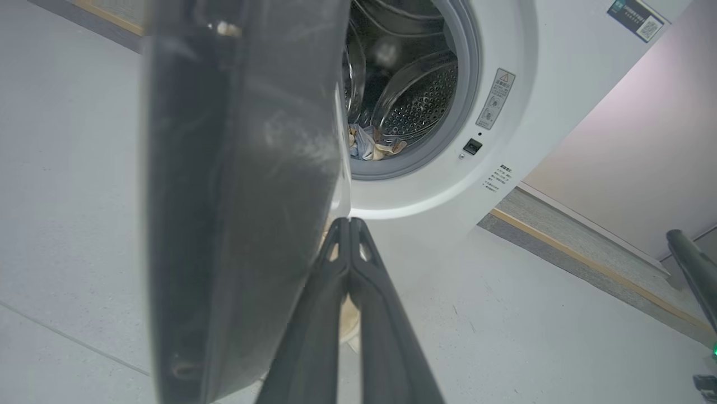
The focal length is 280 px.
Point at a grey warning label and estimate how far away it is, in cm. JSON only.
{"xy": [504, 79], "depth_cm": 37.7}
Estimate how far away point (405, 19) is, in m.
0.630
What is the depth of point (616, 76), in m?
0.327
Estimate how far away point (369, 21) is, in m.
0.651
